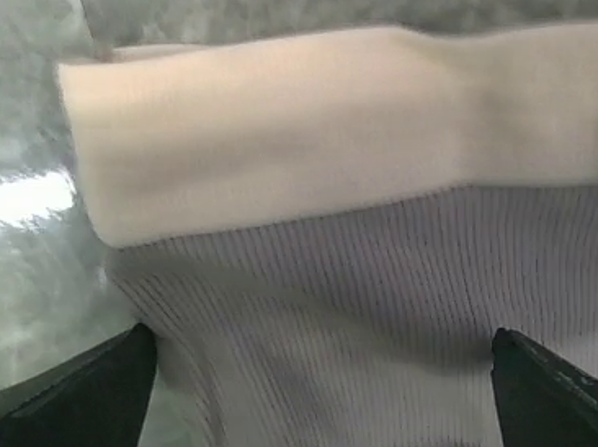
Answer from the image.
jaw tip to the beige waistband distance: 5 cm
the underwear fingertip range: 3 cm
